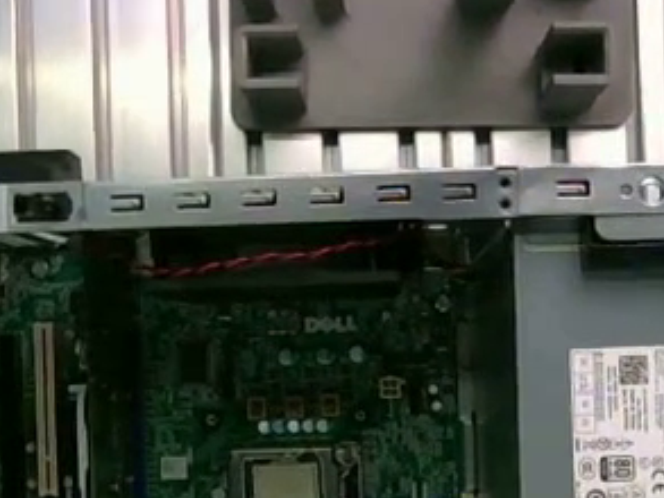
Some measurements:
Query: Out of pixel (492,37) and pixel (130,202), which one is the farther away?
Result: Pixel (492,37), it's more distant.
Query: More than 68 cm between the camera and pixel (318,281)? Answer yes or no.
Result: No
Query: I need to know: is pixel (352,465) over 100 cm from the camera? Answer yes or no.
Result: No
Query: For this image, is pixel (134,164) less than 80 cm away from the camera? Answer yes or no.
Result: Yes
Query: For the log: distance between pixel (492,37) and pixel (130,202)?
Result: ~24.5 cm
